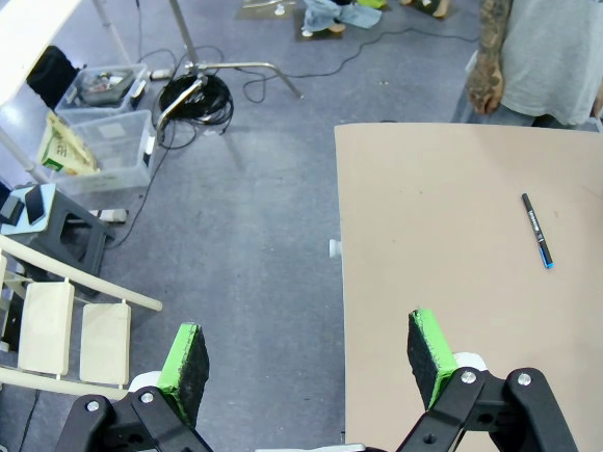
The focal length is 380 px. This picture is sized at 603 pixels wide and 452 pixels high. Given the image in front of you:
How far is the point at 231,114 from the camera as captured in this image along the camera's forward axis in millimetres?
1841

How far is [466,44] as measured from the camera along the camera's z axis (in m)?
2.01

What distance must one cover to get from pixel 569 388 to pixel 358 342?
0.33 m

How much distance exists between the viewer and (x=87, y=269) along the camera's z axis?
4.525 feet

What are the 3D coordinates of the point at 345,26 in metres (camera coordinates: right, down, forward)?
(0.283, -1.242, 2.115)

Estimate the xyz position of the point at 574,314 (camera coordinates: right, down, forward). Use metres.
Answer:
(0.420, 0.135, 0.460)

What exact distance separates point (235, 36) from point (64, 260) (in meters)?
1.68

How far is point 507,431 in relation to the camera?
86mm

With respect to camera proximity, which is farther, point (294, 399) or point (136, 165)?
point (136, 165)

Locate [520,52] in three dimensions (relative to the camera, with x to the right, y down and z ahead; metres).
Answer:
(0.478, -0.374, 0.660)

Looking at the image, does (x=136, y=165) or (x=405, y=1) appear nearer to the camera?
(x=136, y=165)

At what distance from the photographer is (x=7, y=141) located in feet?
3.52

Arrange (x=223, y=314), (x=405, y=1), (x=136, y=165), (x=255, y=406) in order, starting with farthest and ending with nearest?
(x=405, y=1) > (x=136, y=165) > (x=223, y=314) > (x=255, y=406)

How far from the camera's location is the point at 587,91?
2.102ft

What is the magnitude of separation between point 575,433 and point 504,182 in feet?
1.38

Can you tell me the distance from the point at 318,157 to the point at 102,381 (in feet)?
4.23

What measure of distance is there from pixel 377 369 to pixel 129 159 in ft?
5.58

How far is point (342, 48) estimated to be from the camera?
2018 millimetres

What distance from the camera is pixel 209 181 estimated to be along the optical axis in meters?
1.67

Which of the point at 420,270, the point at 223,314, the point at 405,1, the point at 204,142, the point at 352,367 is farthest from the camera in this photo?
the point at 405,1

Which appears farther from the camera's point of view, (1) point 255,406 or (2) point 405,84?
(2) point 405,84

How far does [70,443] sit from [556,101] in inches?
38.74

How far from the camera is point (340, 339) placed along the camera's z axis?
4.340 ft
